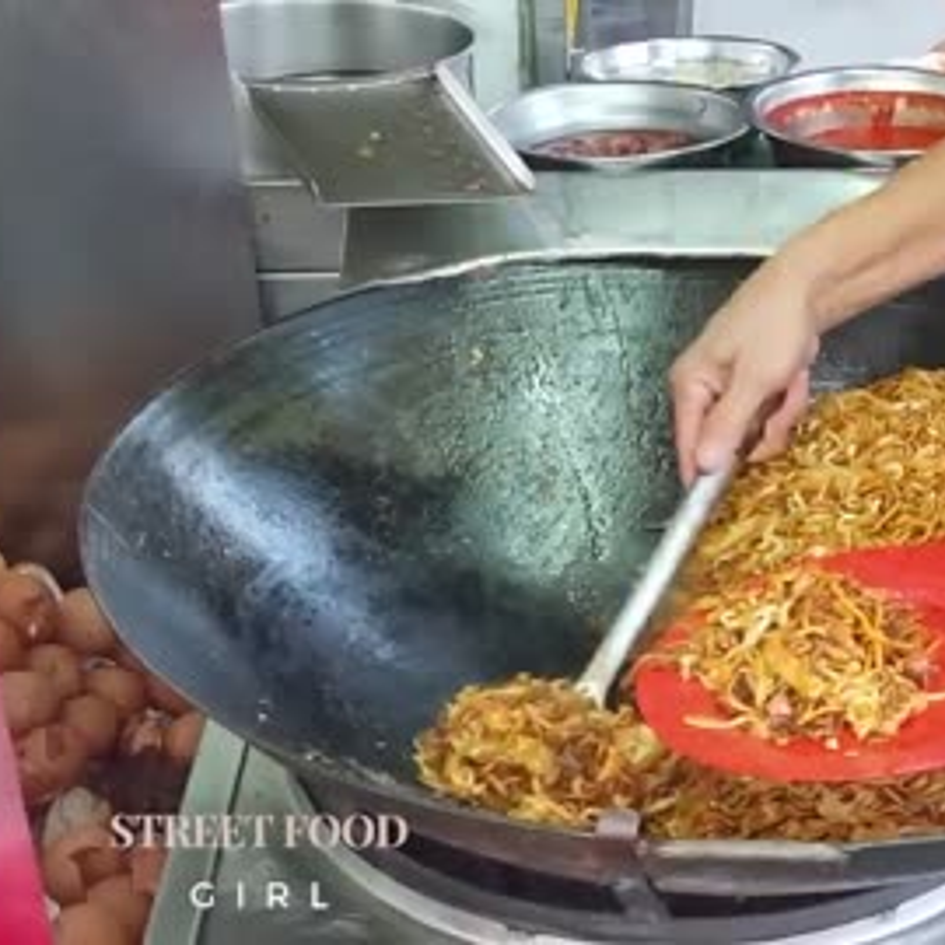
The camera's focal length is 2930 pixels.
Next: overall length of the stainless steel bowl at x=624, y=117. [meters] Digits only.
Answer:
0.21
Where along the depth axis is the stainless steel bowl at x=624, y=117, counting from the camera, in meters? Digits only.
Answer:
2.42
